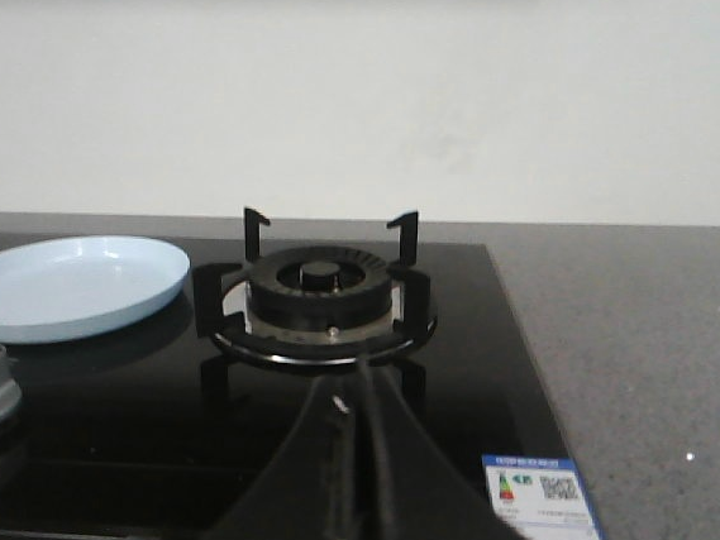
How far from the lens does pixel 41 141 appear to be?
73.6cm

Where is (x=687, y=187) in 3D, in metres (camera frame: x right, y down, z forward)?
(0.372, -0.094, 0.724)

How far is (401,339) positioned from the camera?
42.5 cm

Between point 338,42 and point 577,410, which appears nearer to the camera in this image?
point 577,410

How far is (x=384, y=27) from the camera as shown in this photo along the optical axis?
2.190ft

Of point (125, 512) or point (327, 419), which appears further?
point (125, 512)

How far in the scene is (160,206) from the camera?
2.501 ft

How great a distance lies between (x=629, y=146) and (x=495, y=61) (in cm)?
18.0

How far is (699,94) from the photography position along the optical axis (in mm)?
682

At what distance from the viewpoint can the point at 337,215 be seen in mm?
756

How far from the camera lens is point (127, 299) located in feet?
1.63

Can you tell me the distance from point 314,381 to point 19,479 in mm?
165

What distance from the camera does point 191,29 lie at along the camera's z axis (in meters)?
0.68

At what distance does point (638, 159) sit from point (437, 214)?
0.23 metres

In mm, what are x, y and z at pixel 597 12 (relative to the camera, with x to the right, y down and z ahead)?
(247, -269, 654)

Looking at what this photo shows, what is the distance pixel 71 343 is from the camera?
43.2cm

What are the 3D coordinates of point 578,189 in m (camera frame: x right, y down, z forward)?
(0.253, -0.094, 0.730)

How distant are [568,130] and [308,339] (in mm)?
438

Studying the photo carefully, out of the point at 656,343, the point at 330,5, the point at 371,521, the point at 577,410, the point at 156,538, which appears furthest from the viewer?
the point at 330,5

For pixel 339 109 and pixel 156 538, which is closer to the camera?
pixel 156 538

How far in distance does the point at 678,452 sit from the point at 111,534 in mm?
286

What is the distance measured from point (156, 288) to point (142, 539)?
0.27 meters

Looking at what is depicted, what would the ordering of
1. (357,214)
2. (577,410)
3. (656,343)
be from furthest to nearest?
(357,214) → (656,343) → (577,410)
